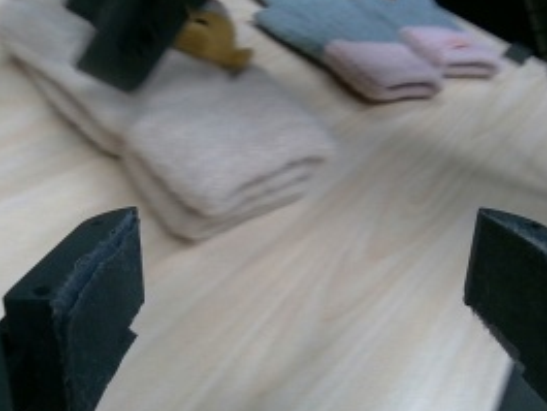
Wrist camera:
Estimate the distance between the camera and the cream glove at 221,153.
Answer: Close to 0.179 m.
depth of pixel 67,114
Answer: Close to 0.203 m.
what depth is pixel 281,11 at
Answer: I'd say 0.328 m.
Okay, pixel 399,149 versus pixel 73,263: which one's closer to the camera?
Answer: That would be pixel 73,263.
Work out which of pixel 34,259 and pixel 434,325 is closer to the camera.
Answer: Pixel 34,259 is nearer the lens.
Distance of pixel 263,44 from the lens?
Answer: Somewhere near 0.306 m.
What's the length of the vector from pixel 34,259 to the cream glove at 221,153?
Answer: Somewhere around 0.079 m.
